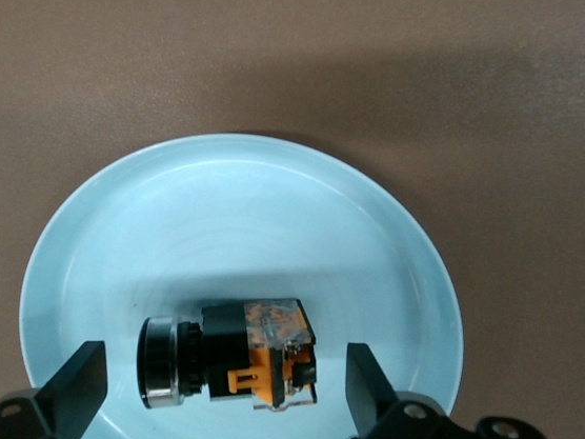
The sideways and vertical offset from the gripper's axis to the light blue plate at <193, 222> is 1 cm to the left and 6 cm up.
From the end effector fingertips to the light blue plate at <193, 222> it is 6 cm.
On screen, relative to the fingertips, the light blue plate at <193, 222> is higher.
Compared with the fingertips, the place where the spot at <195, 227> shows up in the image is higher.
